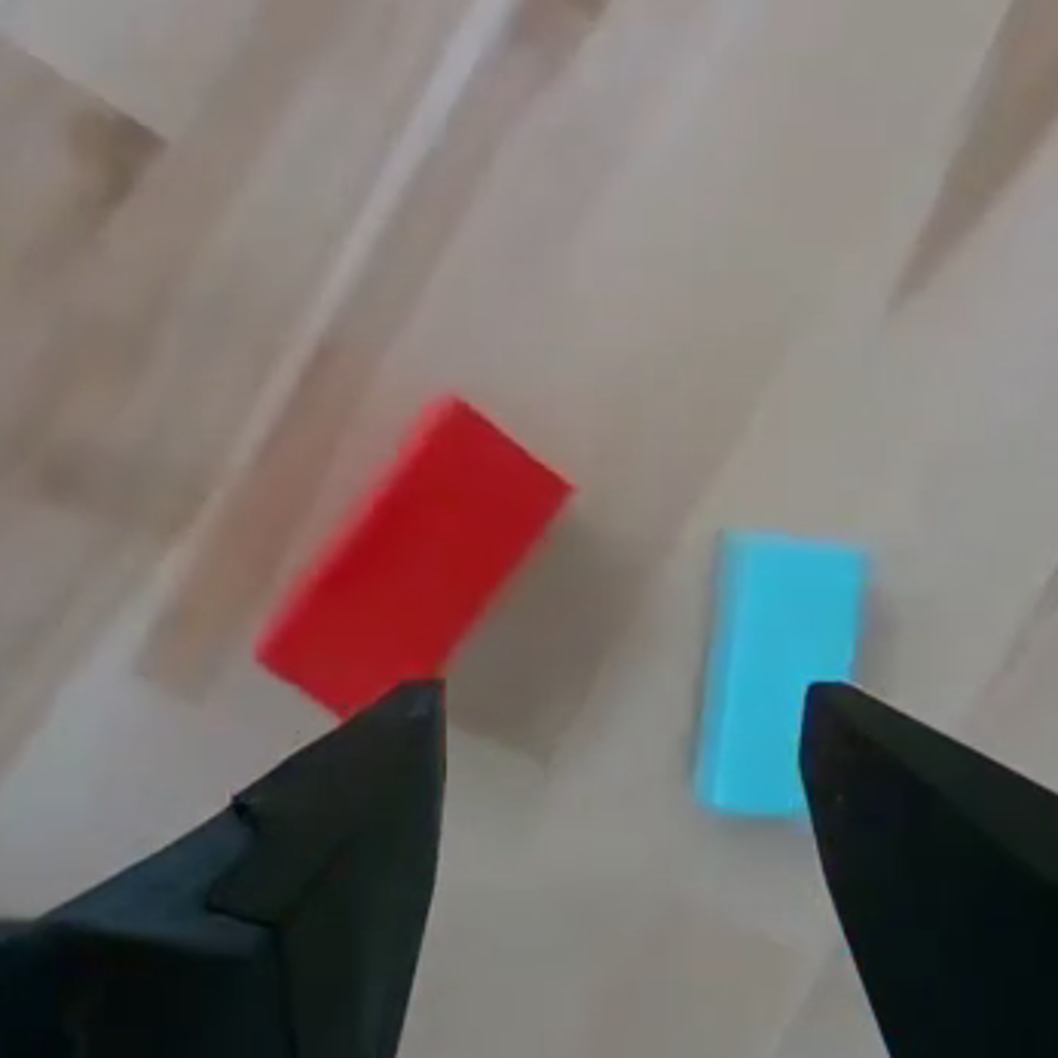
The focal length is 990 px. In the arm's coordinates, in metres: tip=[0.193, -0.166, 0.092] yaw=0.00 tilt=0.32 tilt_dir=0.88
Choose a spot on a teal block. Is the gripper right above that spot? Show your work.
Teal block: pixel (781, 665)
Spot straight below the gripper: (495, 597)
Gap right in the picture ~ 0.063 m
Gap up in the picture ~ -0.016 m
Picture right, in the arm's axes = (cos(yaw), sin(yaw)) = (cos(0.00), sin(0.00)) = (1.000, 0.000)
Picture up, in the arm's axes = (-sin(yaw), cos(yaw)) = (0.000, 1.000)
Move = gap right * picture right + gap up * picture up = 0.063 * (1.000, 0.000) + (-0.016) * (0.000, 1.000) = (0.063, -0.016) m
Goal = tip + move = (0.193, -0.166) + (0.063, -0.016) = (0.256, -0.182) m
Distance to move = sqrt(0.063**2 + (-0.016)**2) = 0.065 m
Lined up (within 0.02 m)? 0.065 >= 0.02, so no
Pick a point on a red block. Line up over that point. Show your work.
Red block: pixel (414, 551)
Spot straight below the gripper: (495, 597)
Gap right in the picture ~ -0.019 m
Gap up in the picture ~ 0.013 m
Picture right, in the arm's axes = (cos(yaw), sin(yaw)) = (cos(0.00), sin(0.00)) = (1.000, 0.000)
Picture up, in the arm's axes = (-sin(yaw), cos(yaw)) = (0.000, 1.000)
Move = gap right * picture right + gap up * picture up = -0.019 * (1.000, 0.000) + 0.013 * (0.000, 1.000) = (-0.019, 0.013) m
Goal = tip + move = (0.193, -0.166) + (-0.019, 0.013) = (0.174, -0.153) m
Distance to move = sqrt((-0.019)**2 + 0.013**2) = 0.023 m
Lined up to begin with (within 0.02 m)? 0.023 >= 0.02, so no
